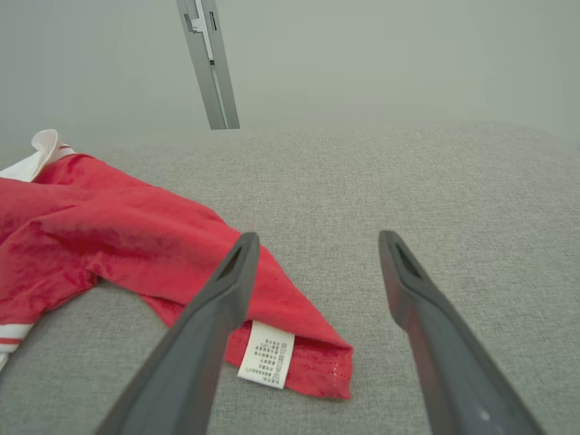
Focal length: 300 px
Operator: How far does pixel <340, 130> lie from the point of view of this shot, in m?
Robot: 0.413 m
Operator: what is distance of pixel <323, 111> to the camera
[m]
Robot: 0.735 m
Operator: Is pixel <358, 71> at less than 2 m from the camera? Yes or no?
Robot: Yes
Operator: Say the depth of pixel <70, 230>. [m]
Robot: 0.199 m
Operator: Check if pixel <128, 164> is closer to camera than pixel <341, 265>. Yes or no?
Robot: No
